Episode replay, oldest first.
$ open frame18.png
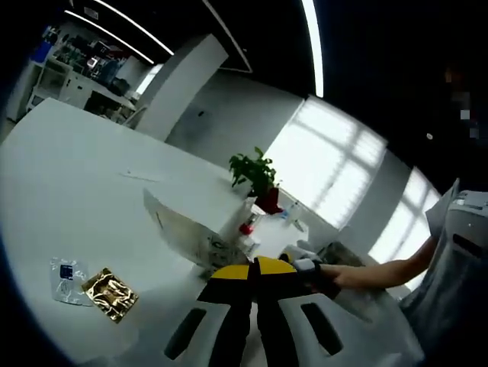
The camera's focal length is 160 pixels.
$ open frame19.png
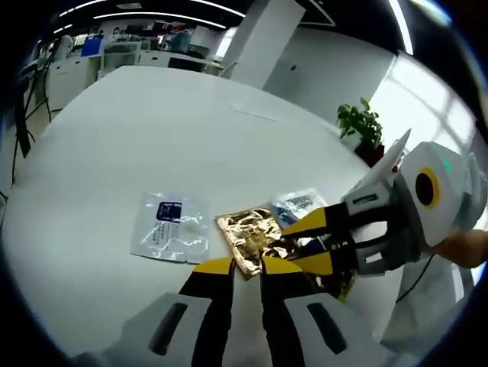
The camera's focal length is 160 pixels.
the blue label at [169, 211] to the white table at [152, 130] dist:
0.15 m
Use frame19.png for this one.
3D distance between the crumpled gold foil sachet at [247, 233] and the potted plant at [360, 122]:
1.01 m
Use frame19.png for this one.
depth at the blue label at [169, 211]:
0.13 m
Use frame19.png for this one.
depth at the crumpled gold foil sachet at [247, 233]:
0.15 m
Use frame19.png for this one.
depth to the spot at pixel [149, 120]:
0.22 m
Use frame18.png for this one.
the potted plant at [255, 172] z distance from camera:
1.10 m
